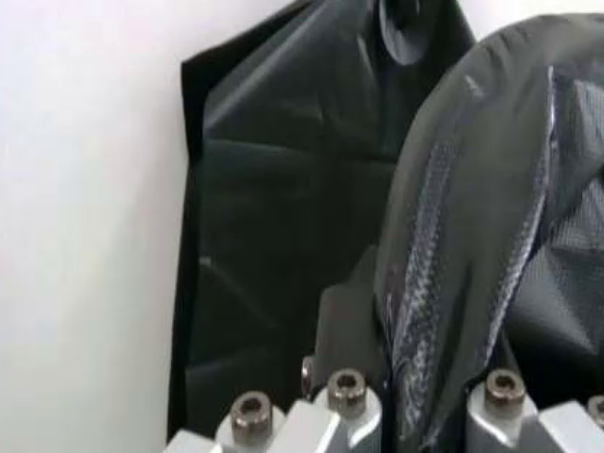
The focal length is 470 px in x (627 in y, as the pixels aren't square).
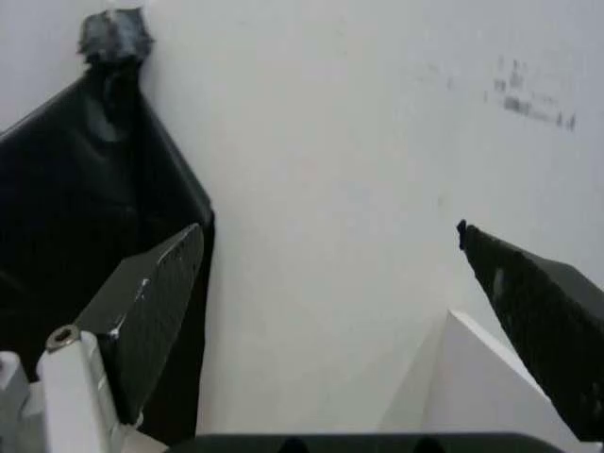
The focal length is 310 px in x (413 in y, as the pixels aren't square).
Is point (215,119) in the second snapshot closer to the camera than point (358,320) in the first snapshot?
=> no
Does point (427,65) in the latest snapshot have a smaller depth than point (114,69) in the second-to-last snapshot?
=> no
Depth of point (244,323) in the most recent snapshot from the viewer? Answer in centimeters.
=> roughly 44.3 centimetres
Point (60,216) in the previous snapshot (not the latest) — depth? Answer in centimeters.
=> roughly 33.2 centimetres
